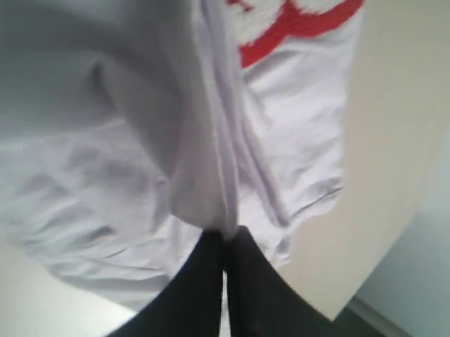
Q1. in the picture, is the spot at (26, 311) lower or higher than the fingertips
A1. Lower

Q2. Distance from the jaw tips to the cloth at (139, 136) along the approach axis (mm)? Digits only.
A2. 41

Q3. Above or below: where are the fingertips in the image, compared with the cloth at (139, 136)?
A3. Below

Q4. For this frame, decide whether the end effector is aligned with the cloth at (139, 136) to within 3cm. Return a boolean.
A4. False

